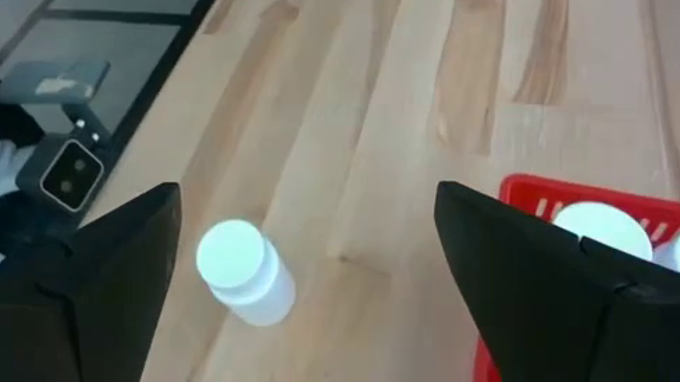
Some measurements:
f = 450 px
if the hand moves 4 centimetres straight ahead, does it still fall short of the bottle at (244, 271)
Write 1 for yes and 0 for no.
1
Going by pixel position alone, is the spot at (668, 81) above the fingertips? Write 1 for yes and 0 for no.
1.
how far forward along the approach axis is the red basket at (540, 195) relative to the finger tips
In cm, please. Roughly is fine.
In the pointing direction, the distance still to close between the jaws and the red basket at (540, 195) is 10 centimetres.
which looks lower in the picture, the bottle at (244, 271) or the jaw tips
The bottle at (244, 271) is lower in the picture.
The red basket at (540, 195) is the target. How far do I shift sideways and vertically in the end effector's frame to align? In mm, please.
The sideways and vertical offset from the gripper's axis to the red basket at (540, 195) is 119 millimetres right and 54 millimetres down.
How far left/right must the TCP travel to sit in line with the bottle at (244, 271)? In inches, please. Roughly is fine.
The horizontal offset in the image from the tool tip to the bottle at (244, 271) is 1 inch left.
